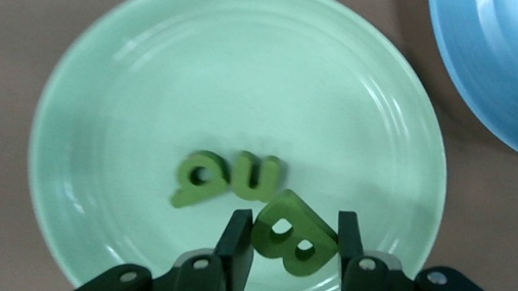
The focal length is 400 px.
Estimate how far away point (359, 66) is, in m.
0.197
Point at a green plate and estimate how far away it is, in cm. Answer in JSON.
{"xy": [226, 65], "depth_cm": 20.0}
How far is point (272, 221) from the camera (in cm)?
15.1
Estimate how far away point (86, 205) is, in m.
0.205
